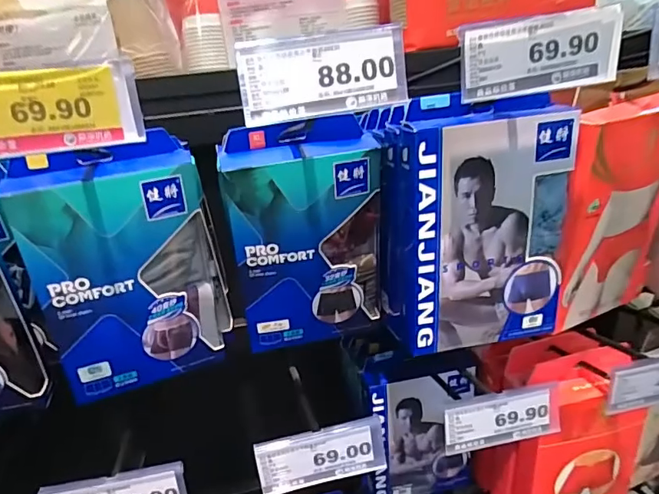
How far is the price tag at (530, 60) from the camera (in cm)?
31.2
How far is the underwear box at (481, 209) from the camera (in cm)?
40.6
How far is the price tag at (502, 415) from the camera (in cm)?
40.6
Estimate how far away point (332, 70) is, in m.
0.291
